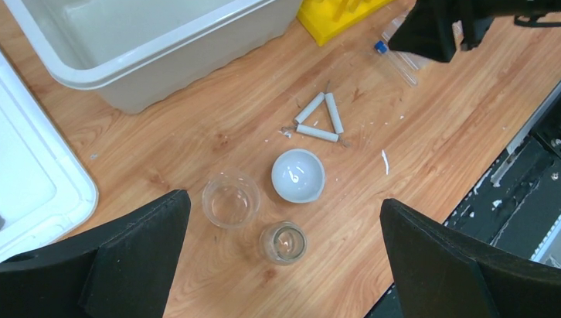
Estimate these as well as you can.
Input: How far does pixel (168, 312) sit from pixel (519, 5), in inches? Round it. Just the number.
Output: 17
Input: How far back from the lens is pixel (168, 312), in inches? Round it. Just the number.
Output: 14
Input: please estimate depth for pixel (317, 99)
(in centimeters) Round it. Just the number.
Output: 44
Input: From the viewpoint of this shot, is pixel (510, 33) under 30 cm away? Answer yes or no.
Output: No
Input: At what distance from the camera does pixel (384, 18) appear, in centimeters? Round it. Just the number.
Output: 50
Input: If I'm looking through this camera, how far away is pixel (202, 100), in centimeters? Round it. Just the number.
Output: 42
